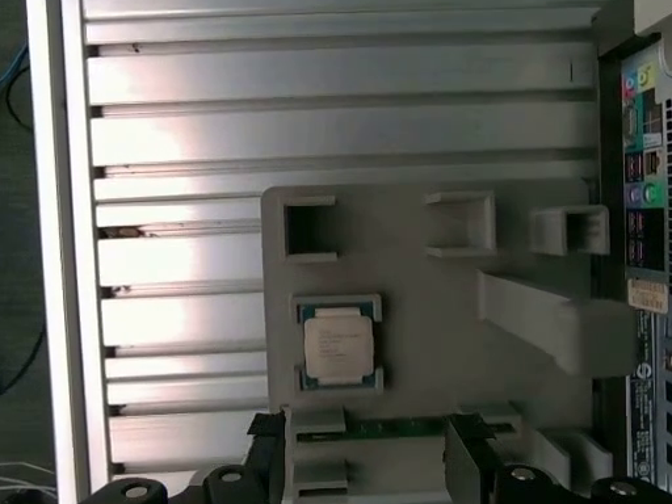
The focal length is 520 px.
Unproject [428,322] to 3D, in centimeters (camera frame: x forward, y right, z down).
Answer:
(34.5, 6.1, 4.6)

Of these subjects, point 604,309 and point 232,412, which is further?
point 232,412

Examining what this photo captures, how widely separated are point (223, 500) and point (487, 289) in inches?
10.44

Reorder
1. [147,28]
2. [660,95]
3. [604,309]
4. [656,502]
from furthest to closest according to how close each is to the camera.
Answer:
1. [147,28]
2. [660,95]
3. [604,309]
4. [656,502]

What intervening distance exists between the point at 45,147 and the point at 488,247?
0.29 m

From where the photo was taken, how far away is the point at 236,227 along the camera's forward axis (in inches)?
13.53

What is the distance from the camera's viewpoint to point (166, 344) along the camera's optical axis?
1.142ft

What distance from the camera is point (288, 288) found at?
340 millimetres

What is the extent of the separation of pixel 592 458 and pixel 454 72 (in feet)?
0.86

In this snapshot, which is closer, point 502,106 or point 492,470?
point 492,470

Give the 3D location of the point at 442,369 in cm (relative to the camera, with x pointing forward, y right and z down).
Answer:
(34.8, 7.1, 7.8)

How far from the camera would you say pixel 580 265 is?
0.35m

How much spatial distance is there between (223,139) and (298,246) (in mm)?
85

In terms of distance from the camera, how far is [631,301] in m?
0.33

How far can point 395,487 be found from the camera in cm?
35.3

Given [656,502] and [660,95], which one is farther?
[660,95]

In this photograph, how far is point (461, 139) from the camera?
13.50 inches

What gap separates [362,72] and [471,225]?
12.2 centimetres

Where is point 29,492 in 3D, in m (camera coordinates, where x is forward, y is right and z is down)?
(1.172, -0.689, 0.540)

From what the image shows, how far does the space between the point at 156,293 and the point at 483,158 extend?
0.775ft

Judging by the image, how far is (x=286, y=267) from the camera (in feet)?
1.11

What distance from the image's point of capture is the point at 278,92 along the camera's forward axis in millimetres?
337

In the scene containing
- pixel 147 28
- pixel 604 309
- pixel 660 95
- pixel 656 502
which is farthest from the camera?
pixel 147 28
